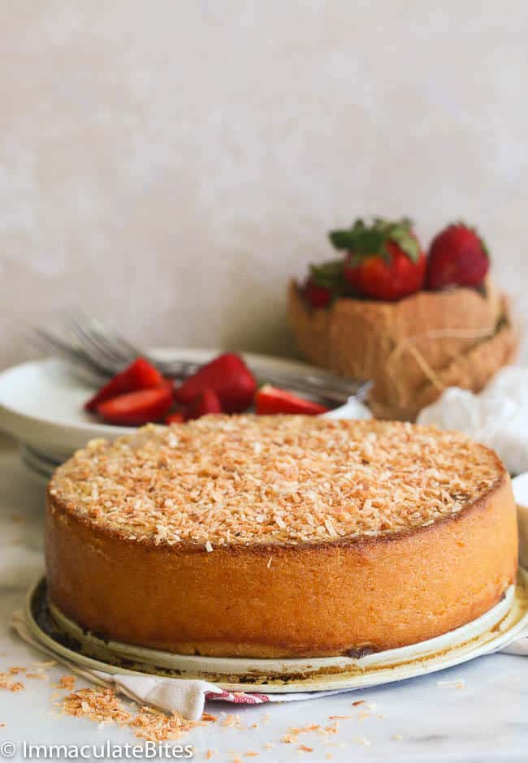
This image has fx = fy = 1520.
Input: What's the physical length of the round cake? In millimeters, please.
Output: 231
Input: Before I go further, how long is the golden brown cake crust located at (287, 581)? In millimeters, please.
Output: 224
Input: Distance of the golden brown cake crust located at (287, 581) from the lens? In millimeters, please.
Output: 720
